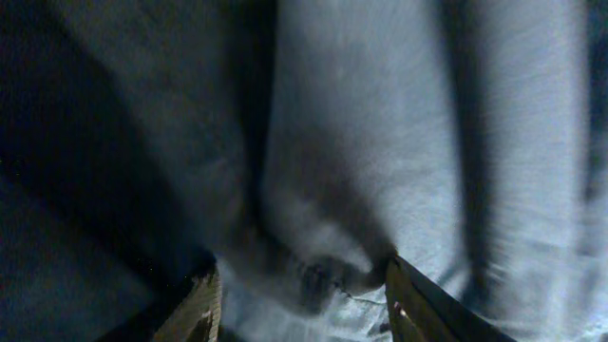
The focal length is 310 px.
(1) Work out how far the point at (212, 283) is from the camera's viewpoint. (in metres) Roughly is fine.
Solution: 0.09 m
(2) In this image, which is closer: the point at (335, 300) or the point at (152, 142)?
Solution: the point at (152, 142)
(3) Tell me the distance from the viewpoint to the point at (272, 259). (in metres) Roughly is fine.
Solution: 0.09 m
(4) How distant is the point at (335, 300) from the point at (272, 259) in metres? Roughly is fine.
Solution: 0.03 m
